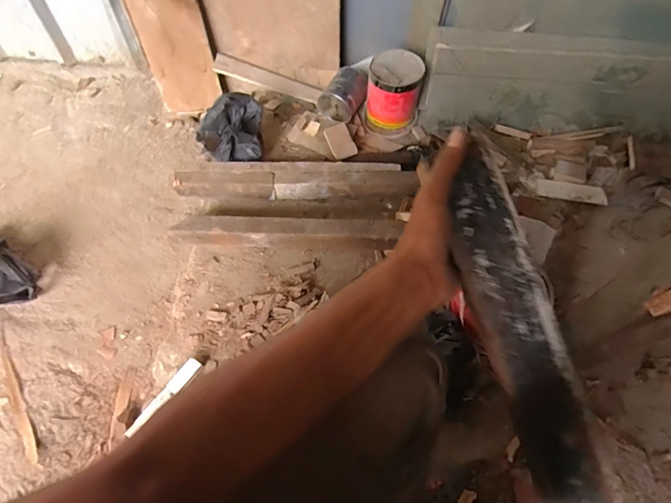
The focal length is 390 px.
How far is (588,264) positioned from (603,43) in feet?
2.136

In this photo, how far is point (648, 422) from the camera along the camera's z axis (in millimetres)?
743

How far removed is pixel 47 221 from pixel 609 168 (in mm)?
1529

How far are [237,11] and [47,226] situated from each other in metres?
0.770

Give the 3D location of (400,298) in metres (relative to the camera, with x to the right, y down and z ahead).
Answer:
(0.051, 0.037, 0.306)

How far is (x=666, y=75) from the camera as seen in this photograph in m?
1.095

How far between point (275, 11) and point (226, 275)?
741mm

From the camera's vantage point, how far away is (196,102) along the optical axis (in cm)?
119.7

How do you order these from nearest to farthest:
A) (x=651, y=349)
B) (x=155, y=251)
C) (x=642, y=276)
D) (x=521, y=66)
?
1. (x=642, y=276)
2. (x=651, y=349)
3. (x=155, y=251)
4. (x=521, y=66)

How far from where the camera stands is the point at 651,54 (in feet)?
3.550

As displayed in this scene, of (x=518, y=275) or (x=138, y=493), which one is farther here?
(x=518, y=275)

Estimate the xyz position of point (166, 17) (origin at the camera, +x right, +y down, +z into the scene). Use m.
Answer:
(-0.450, -0.623, 1.039)

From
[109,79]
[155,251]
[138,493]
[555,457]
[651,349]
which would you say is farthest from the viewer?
[109,79]

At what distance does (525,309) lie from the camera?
1.085 feet

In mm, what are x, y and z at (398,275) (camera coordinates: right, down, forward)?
(50, 19, 309)

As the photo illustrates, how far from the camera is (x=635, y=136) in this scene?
111.5 cm

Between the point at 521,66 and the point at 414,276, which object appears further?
the point at 521,66

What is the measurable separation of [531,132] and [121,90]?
1.313 meters

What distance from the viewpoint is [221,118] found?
0.914 m

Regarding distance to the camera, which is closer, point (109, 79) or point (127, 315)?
point (127, 315)

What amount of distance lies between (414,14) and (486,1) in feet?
0.615

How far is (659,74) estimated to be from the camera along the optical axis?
109.5 centimetres

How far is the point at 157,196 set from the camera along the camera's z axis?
3.526 feet
